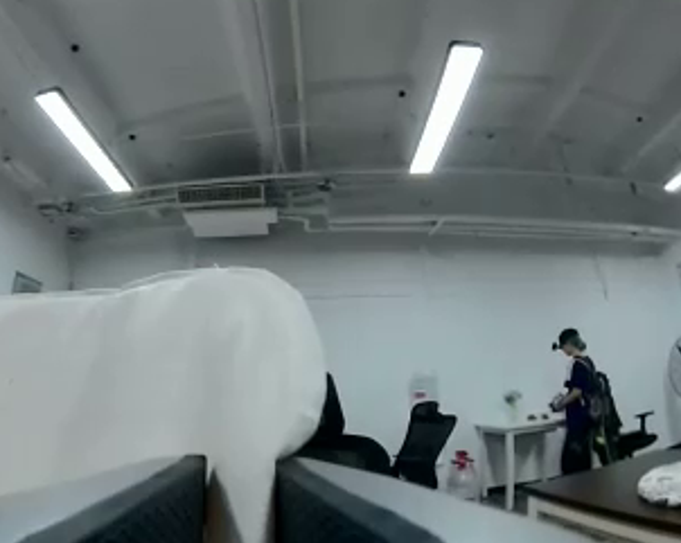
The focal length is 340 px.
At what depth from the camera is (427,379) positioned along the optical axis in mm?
3358

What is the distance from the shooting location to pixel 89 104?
7.071 feet

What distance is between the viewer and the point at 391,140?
357.9 centimetres

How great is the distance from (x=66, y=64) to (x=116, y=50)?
40.5 cm

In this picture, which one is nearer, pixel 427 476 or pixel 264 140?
pixel 427 476

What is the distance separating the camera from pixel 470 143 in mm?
3723

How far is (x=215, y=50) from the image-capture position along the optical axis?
2.19 m

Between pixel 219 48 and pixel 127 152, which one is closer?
pixel 219 48

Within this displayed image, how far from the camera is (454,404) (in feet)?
10.78

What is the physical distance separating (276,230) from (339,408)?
330.7 cm

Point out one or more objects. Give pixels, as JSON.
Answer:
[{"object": "cushion", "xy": [86, 368]}]

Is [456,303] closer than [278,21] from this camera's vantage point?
No

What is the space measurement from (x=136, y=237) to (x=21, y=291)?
1521 millimetres

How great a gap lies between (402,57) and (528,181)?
2374 mm

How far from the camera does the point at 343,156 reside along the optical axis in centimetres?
370.5

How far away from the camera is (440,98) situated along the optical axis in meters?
2.09

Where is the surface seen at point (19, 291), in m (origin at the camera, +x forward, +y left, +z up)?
(2.501, 3.266, -0.170)

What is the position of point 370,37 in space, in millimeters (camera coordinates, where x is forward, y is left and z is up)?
(2442, -318, 1792)
